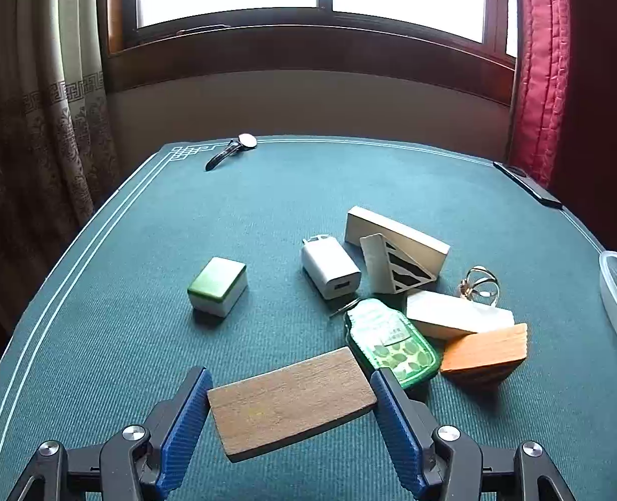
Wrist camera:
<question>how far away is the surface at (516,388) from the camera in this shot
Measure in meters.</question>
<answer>0.160 m</answer>
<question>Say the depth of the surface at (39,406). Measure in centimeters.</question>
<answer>12.6 cm</answer>
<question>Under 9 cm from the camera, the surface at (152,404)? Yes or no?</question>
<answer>No</answer>
